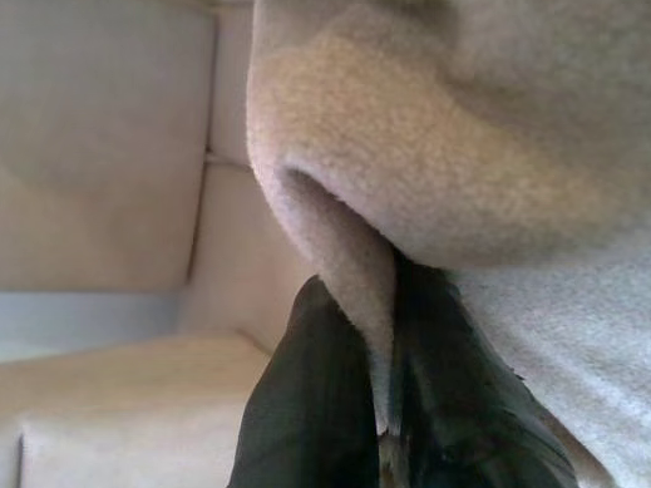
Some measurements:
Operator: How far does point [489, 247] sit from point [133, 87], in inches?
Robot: 36.0 in
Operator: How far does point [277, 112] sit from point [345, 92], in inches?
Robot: 0.3 in
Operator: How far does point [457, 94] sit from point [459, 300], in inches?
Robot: 1.0 in
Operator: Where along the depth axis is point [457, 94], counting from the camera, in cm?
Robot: 6.0 cm
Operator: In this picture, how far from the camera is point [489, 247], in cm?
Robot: 6.2 cm
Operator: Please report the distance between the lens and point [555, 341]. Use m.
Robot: 0.094 m
